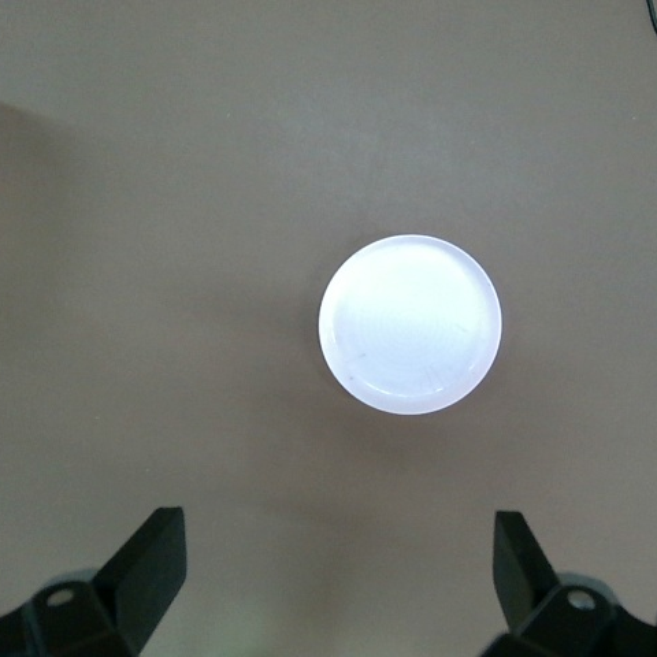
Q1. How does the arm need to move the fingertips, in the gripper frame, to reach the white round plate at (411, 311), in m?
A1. right 0.047 m, up 0.035 m, forward 0.389 m

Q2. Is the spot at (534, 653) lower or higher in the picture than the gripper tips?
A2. lower

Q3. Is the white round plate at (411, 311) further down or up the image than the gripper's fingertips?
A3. up

